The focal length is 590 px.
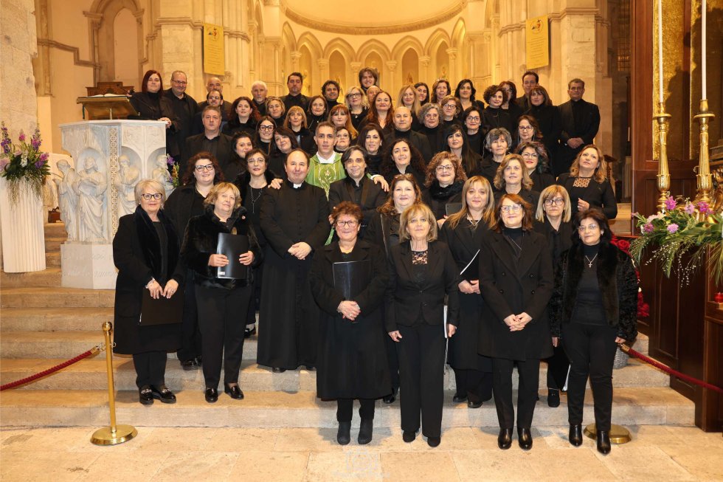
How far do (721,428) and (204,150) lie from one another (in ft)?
17.7

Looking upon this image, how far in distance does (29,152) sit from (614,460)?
6757 mm

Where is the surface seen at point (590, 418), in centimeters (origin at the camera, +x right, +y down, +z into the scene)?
(181, 141, 464)

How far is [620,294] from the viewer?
4086 millimetres

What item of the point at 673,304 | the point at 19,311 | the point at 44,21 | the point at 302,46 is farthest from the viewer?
the point at 302,46

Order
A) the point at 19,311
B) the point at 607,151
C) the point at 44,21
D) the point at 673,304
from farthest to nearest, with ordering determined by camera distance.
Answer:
the point at 44,21, the point at 607,151, the point at 19,311, the point at 673,304

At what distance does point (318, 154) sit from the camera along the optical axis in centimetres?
561

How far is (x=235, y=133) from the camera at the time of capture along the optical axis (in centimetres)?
580

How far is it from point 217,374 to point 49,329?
7.30ft

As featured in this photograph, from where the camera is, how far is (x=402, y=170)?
17.6 feet

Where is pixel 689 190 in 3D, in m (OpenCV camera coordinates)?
(3.43, -0.53, 6.12)

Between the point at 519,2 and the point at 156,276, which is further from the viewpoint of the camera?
the point at 519,2

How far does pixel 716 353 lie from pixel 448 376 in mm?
2074

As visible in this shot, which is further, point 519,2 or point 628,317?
point 519,2

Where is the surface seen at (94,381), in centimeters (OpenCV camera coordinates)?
(-235, 124, 513)

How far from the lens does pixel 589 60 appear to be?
1107 cm

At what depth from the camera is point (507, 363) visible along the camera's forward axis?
13.6ft

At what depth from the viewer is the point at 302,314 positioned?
4.96 m

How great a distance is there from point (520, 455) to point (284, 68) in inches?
693

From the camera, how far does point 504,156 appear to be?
512cm

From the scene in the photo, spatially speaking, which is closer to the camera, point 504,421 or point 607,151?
point 504,421

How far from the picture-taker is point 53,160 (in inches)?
383

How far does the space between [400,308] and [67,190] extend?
4.33 m
